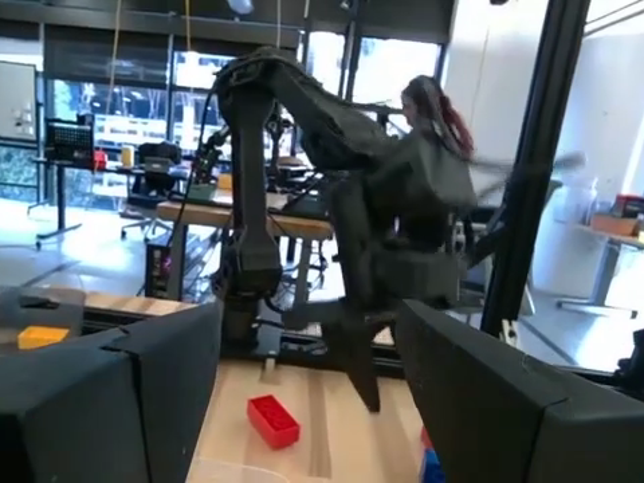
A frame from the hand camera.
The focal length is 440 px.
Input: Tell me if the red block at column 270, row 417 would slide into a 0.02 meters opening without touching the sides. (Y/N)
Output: N
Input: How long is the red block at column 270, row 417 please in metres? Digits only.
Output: 0.069
